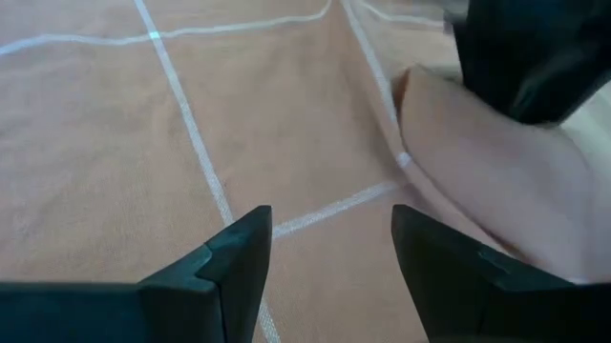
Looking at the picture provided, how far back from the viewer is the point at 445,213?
0.195 m

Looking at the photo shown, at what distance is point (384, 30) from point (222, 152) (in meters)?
0.201

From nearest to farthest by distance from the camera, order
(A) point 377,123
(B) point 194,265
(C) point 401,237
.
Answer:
(B) point 194,265 → (C) point 401,237 → (A) point 377,123

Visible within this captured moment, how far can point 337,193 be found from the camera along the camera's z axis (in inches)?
7.58

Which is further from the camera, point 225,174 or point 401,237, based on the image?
point 225,174

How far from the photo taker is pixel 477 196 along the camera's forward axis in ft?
0.615

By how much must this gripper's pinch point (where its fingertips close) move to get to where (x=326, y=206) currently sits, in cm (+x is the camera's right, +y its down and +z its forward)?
(0.1, 0.2, 7.8)

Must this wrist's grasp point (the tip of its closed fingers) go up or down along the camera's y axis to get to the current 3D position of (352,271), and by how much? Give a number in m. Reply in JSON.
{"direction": "down", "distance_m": 0.036}

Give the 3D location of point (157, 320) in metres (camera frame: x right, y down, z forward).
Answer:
(-0.018, 0.018, 0.038)

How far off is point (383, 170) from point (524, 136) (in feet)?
0.272

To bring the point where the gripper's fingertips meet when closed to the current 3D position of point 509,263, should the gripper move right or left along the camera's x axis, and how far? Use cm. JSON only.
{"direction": "right", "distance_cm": 3.3}

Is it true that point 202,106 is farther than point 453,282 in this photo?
Yes

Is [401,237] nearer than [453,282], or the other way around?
[453,282]

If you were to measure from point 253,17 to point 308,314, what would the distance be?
0.776 ft

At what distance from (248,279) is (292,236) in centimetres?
9.7

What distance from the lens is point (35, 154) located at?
16.6 cm

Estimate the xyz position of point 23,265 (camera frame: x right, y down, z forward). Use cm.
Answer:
(-12.8, 4.2, 13.9)

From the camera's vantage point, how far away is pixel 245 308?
0.247 feet

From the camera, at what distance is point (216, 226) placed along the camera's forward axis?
6.57 inches

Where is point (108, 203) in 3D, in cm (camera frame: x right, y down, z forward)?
(-10.3, 1.6, 16.1)

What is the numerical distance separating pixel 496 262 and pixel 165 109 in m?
0.196

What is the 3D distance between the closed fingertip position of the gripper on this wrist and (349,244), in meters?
0.073

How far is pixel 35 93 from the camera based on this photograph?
0.185 meters

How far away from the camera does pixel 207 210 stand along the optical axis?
6.70 inches

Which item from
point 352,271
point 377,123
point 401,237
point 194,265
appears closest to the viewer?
point 194,265

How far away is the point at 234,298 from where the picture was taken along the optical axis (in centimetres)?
6.6

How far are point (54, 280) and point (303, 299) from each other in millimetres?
115
